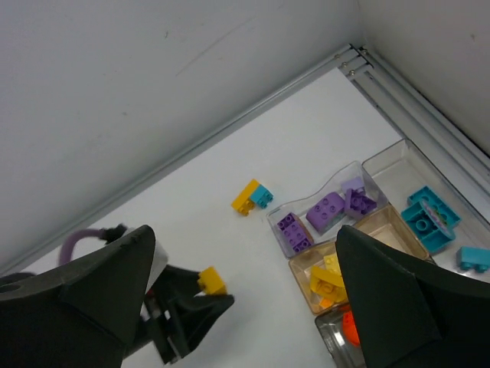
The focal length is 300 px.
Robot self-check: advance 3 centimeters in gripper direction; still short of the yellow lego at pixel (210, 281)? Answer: Yes
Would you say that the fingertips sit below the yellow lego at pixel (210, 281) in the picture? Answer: No
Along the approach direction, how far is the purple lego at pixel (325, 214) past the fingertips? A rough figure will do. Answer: 0.18 meters
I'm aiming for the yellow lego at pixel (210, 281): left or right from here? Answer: Left
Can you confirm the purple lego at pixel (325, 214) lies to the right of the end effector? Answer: Yes
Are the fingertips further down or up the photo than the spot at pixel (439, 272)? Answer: Up
